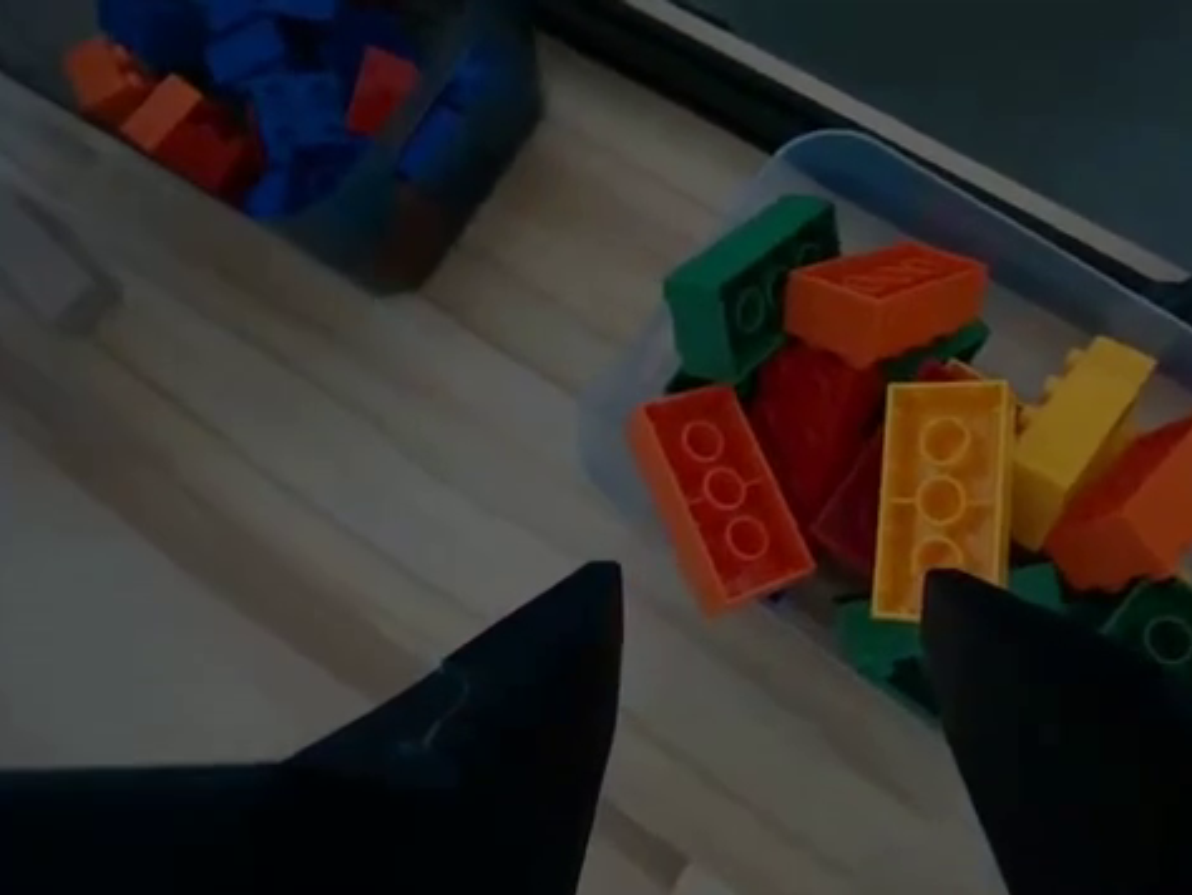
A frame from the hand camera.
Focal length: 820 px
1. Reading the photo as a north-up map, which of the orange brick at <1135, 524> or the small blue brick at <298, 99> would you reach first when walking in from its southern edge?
The orange brick.
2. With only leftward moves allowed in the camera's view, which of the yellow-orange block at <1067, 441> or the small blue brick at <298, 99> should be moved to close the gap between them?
The yellow-orange block.
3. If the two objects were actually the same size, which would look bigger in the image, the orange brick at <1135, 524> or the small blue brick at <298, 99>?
The orange brick.
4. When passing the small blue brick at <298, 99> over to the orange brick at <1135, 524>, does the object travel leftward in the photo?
No.
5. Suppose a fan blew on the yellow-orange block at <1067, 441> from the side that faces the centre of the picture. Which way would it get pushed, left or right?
Right.
